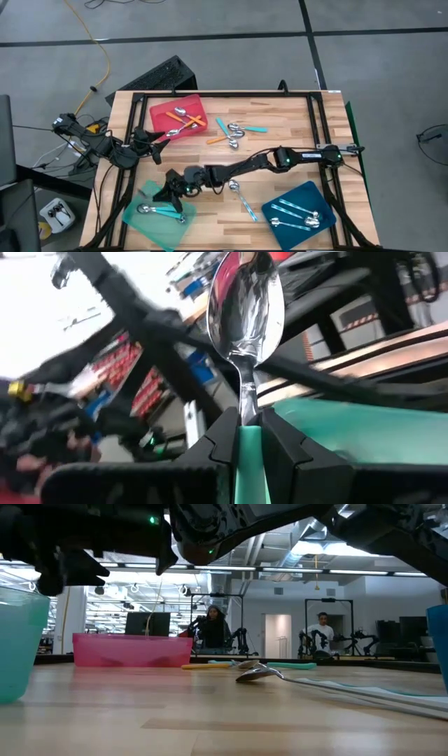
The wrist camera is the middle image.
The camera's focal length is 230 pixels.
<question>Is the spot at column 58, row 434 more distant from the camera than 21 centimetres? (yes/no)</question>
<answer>Yes.</answer>
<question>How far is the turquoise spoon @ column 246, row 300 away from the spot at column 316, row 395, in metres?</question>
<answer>Around 0.184 metres.</answer>
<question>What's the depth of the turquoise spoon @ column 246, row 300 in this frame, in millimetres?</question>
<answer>Its depth is about 117 millimetres.</answer>
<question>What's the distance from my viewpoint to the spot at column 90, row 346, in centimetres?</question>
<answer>It's roughly 48.5 centimetres from the lens.</answer>
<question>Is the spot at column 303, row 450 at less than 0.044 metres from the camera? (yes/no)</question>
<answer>No.</answer>
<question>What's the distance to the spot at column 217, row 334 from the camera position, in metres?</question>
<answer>Depth: 0.116 metres.</answer>
